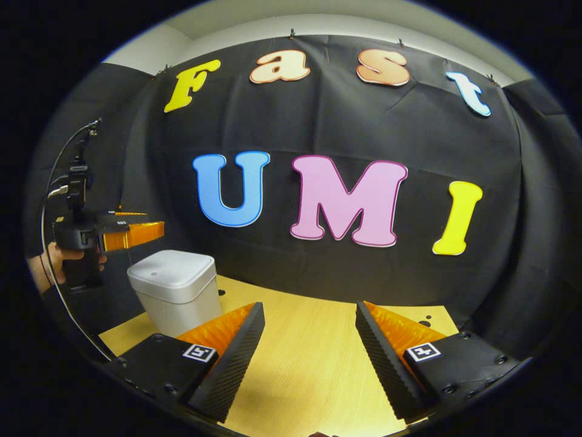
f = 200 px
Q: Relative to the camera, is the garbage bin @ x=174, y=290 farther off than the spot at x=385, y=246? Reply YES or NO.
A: NO
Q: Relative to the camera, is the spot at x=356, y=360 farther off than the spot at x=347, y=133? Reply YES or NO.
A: NO
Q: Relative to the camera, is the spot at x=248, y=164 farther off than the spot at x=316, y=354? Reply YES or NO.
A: YES
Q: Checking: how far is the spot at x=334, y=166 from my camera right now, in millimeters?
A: 586 millimetres
